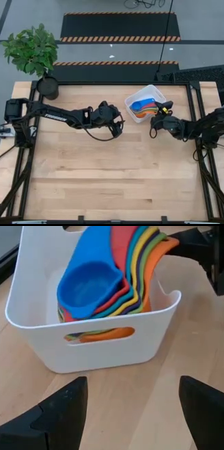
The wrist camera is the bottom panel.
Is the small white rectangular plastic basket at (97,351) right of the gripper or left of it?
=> left
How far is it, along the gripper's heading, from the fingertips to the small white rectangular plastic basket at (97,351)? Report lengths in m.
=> 0.090
